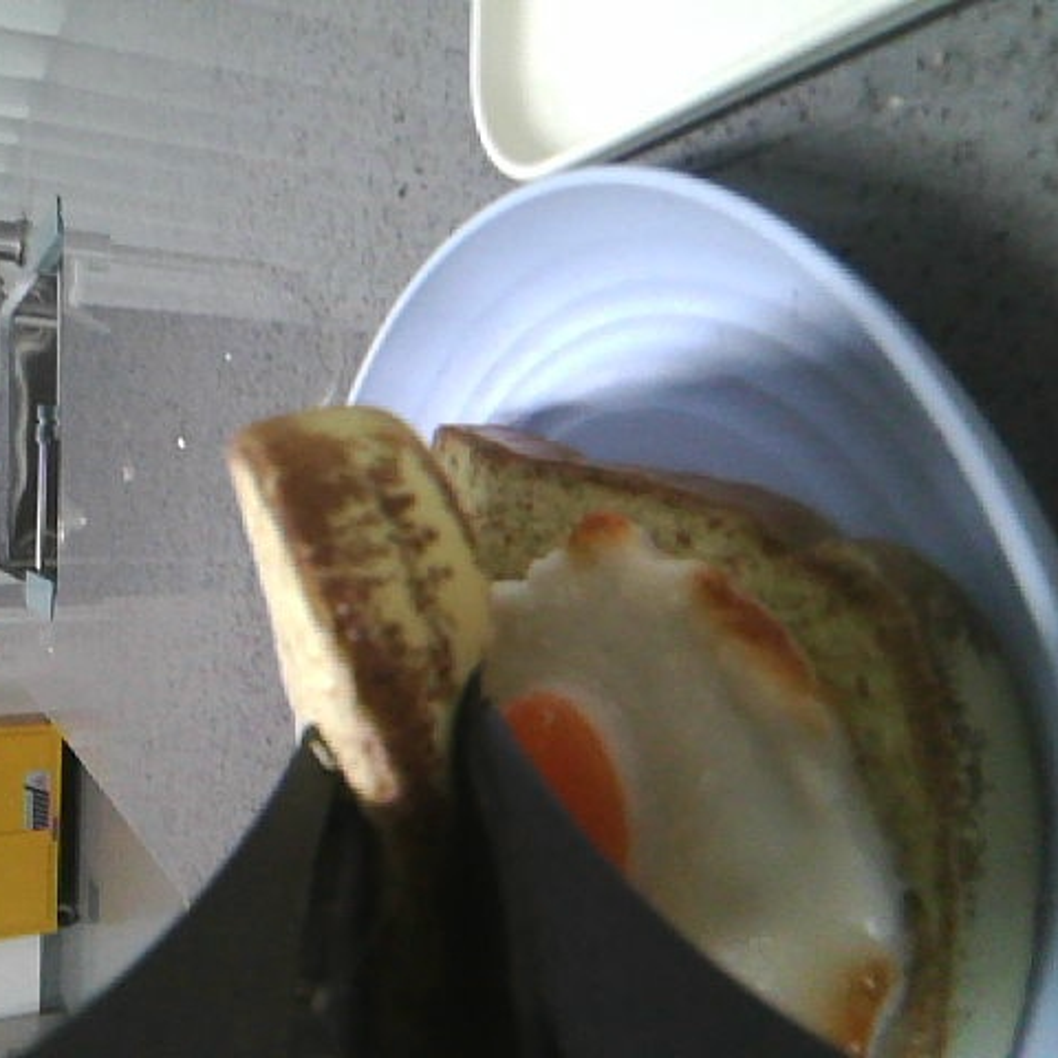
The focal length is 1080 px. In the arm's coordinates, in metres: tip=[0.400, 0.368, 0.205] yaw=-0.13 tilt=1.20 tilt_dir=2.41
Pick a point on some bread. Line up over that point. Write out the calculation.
Bread: at (880, 622)
Going straight down, the gripper lands at: (769, 783)
Offset right in the picture ≈ 0.013 m
Offset up in the picture ≈ 0.019 m
Picture right, in the arm's axes = (cos(yaw), sin(yaw)) = (cos(-0.13), sin(-0.13)) = (0.992, -0.130)
Picture up, in the arm's axes = (-sin(yaw), cos(yaw)) = (0.130, 0.992)
Move = offset right × picture right + offset up × picture up = 0.013 × (0.992, -0.130) + 0.019 × (0.130, 0.992) = (0.015, 0.017) m
New position = tip + move = (0.400, 0.368) + (0.015, 0.017) = (0.415, 0.385) m
Length of the move = √(0.015² + 0.017²) = 0.023 m
Already lined up (within 0.02 m)? 0.023 ≥ 0.02, so no
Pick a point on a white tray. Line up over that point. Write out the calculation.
White tray: at (576, 78)
Going straight down, the gripper lands at: (769, 783)
Offset right in the picture ≈ -0.063 m
Offset up in the picture ≈ 0.139 m
Picture right, in the arm's axes = (cos(yaw), sin(yaw)) = (cos(-0.13), sin(-0.13)) = (0.992, -0.130)
Picture up, in the arm's axes = (-sin(yaw), cos(yaw)) = (0.130, 0.992)
Move = offset right × picture right + offset up × picture up = -0.063 × (0.992, -0.130) + 0.139 × (0.130, 0.992) = (-0.044, 0.146) m
New position = tip + move = (0.400, 0.368) + (-0.044, 0.146) = (0.356, 0.514) m
Length of the move = √((-0.044)² + 0.146²) = 0.152 m
Already lined up (within 0.02 m)? 0.152 ≥ 0.02, so no
